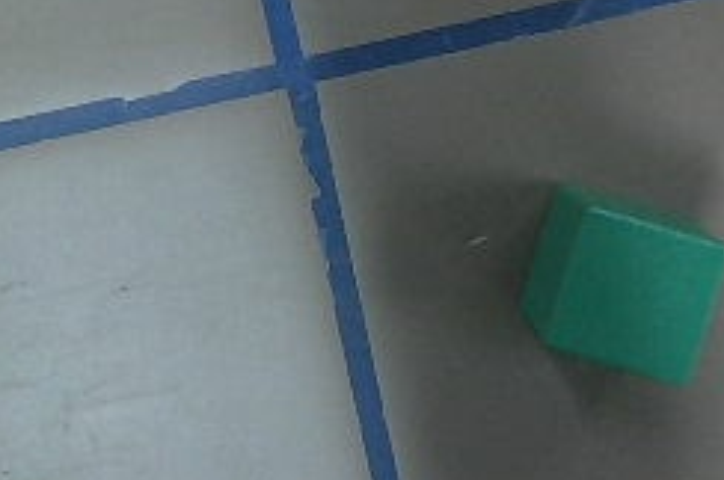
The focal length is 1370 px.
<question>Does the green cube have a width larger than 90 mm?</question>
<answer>Nope.</answer>
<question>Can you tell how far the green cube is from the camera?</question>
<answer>About 453 mm.</answer>
